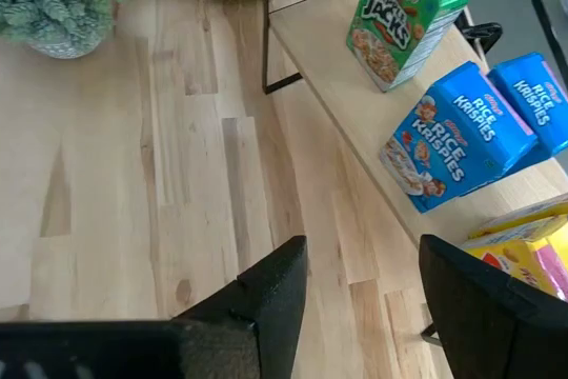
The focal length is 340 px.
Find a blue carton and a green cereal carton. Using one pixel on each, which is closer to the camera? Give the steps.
Blue carton: at (463, 137), depth: about 22.9 cm
Green cereal carton: at (400, 27), depth: about 28.9 cm
Compare the depths: 22.9 < 28.9
Answer: blue carton
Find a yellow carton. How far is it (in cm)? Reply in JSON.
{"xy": [541, 251], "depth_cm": 20.4}
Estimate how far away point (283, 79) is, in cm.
50.7
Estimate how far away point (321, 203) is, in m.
0.47
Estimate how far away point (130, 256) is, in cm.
40.1
